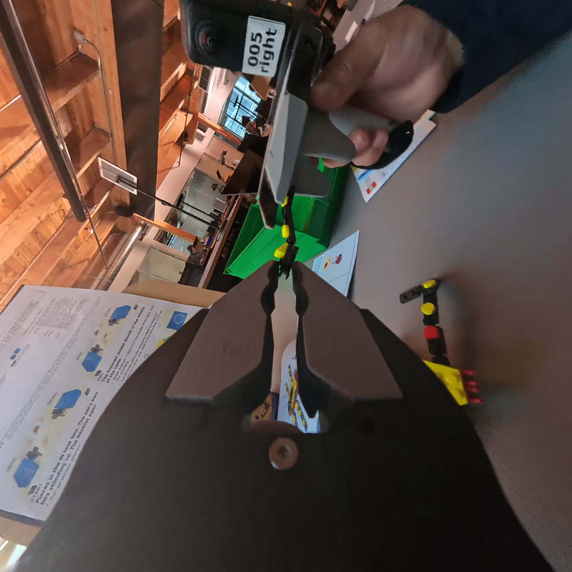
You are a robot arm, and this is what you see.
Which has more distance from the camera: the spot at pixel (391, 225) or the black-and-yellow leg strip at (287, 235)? the spot at pixel (391, 225)
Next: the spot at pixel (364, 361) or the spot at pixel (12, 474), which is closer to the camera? the spot at pixel (364, 361)
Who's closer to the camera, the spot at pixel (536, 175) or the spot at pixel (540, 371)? the spot at pixel (540, 371)
